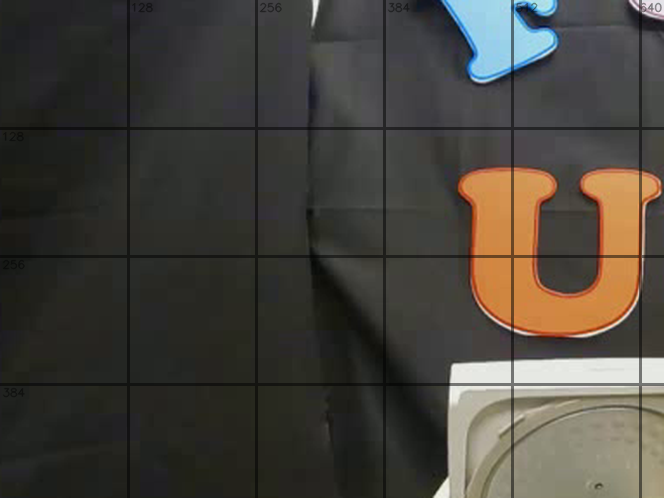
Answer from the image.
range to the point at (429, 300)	89.1 centimeters
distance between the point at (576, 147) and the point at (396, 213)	31.9 centimeters
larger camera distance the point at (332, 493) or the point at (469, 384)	The point at (332, 493)
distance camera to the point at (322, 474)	90.0 centimeters
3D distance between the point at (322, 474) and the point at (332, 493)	5.2 centimeters
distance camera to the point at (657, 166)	75.0 centimeters
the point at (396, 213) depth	92.1 centimeters
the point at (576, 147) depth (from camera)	81.5 centimeters
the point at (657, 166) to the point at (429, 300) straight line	44.7 centimeters
